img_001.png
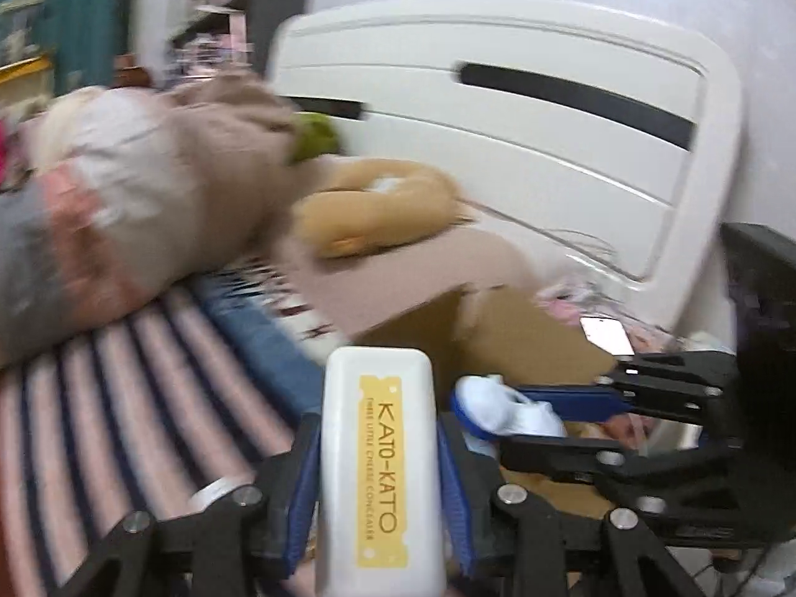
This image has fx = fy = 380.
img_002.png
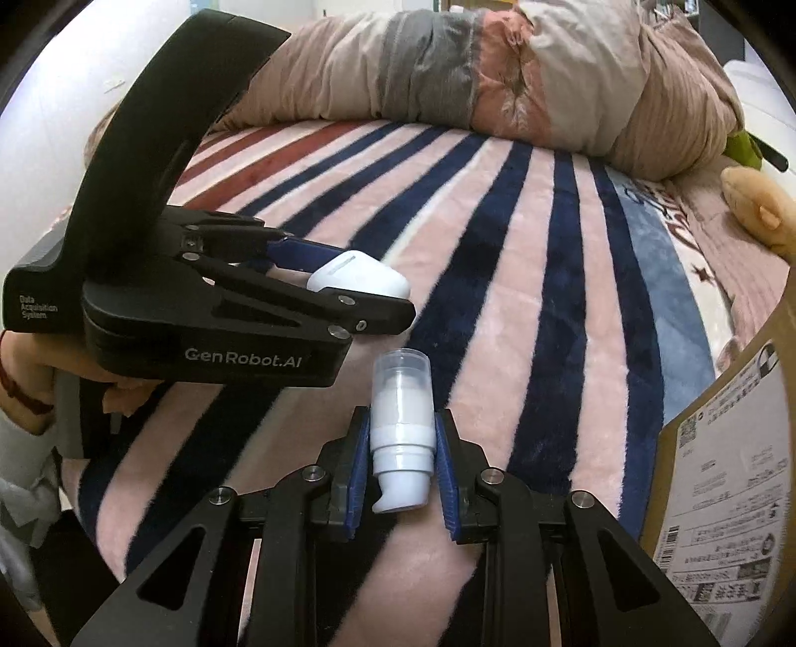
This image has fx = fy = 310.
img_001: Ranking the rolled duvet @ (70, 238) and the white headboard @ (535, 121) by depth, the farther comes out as the white headboard.
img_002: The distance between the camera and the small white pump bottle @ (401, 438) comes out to 0.106 m.
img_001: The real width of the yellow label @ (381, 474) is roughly 0.013 m.
